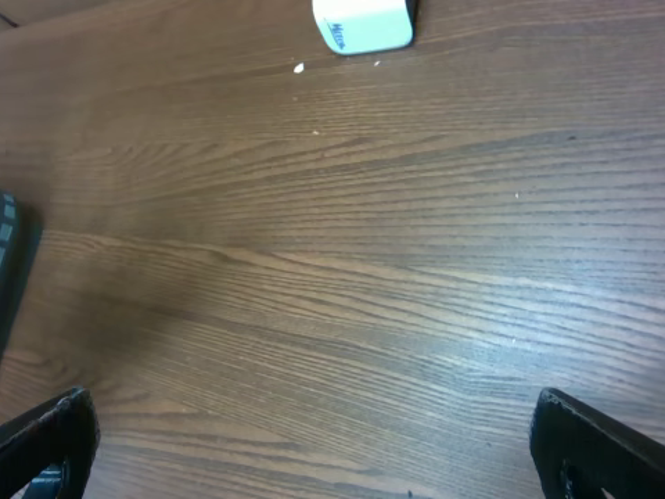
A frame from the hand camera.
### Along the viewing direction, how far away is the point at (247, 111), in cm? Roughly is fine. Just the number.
50

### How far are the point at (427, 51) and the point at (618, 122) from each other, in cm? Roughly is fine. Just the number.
18

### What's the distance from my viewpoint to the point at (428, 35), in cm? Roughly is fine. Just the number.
43

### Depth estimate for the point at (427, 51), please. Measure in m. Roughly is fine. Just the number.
0.43

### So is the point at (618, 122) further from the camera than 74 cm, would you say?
nope

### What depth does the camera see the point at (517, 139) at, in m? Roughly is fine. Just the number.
0.37

